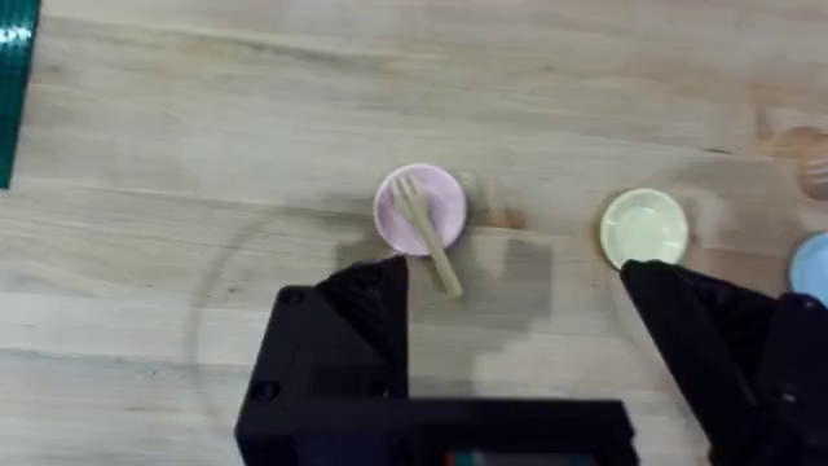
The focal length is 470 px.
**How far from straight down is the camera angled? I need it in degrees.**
5 deg

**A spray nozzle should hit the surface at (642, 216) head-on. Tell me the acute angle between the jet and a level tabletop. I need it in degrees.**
87 deg

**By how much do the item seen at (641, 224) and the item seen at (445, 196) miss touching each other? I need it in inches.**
4.7 in

